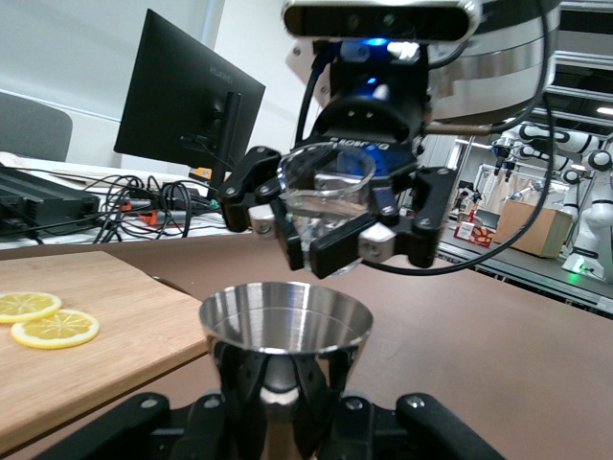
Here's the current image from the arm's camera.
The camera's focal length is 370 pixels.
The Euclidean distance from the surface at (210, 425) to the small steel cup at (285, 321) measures 0.041 meters.
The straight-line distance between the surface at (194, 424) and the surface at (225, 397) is 0.014 meters.
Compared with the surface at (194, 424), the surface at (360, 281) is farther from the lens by 0.649 meters.
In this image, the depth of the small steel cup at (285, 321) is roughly 0.130 meters.
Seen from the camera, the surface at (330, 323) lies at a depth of 0.124 meters.
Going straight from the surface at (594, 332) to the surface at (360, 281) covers 0.612 meters.
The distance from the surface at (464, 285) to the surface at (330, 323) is 0.971 meters.
